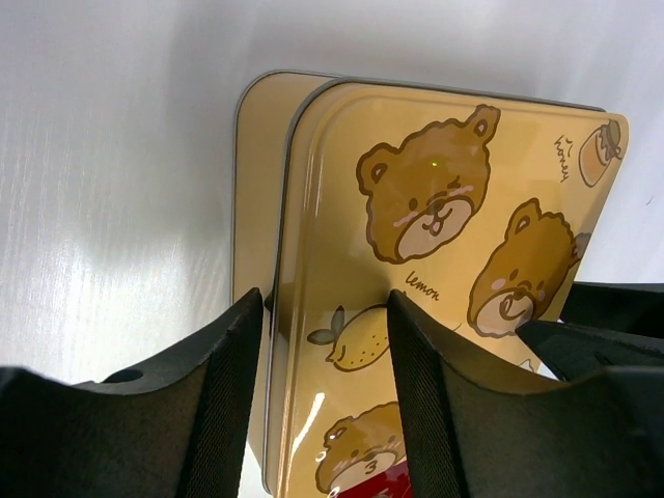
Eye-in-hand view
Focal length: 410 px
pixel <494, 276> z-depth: 18.1 centimetres
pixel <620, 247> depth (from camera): 39.7 centimetres
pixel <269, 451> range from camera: 16.1 centimetres
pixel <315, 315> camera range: 13.4 centimetres
